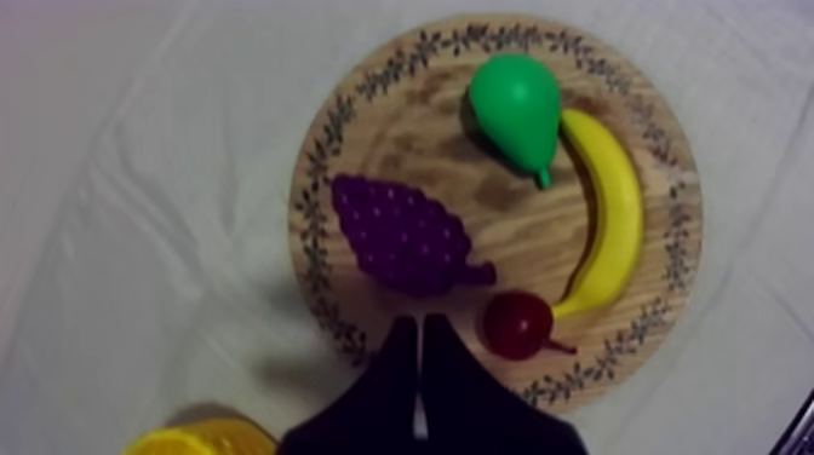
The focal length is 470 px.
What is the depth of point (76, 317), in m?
0.41
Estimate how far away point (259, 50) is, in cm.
39.2
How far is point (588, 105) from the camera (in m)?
0.34
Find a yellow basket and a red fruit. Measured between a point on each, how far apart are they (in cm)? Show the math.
Yellow basket: at (235, 432), depth: about 32.5 cm
Red fruit: at (519, 320), depth: about 30.4 cm
Gap in the image plane: about 23.1 cm
Depth gap = 32.5 - 30.4 = 2.1 cm
Straight-line distance = sqrt(gap in the image plane^2 + depth gap^2) = sqrt(23.1^2 + 2.1^2) = 23.2 cm
